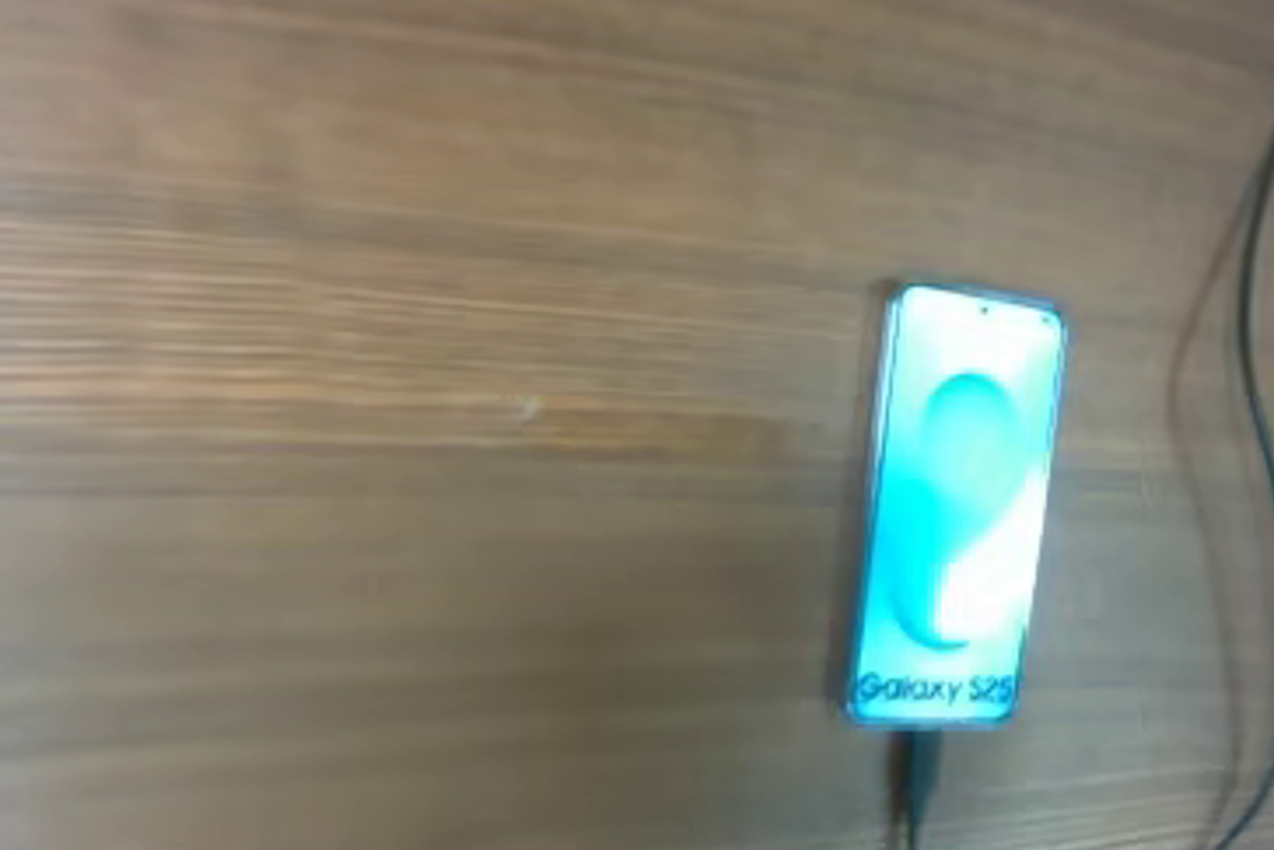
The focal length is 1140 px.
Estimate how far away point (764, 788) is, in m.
0.37
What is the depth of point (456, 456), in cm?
31.7
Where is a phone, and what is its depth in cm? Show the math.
Pixel: (974, 344)
Edge pixels: (934, 724), (980, 292)
Apparent span = sqrt((980 - 934)^2 + (724 - 292)^2) = 434 px
True span: about 14.5 cm
Distance = focal length * true span / apparent span = 1140 * 14.5 / 434 = 38.1 cm
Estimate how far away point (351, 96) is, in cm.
29.5
